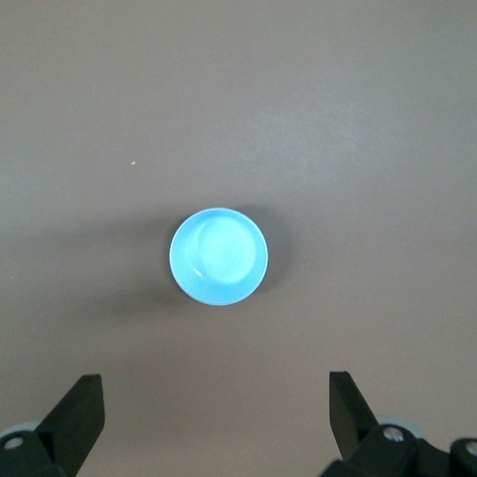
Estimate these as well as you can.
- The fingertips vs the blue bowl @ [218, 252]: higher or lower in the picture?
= lower
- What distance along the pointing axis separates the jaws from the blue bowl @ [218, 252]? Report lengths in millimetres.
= 347
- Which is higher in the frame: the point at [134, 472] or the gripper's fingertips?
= the gripper's fingertips
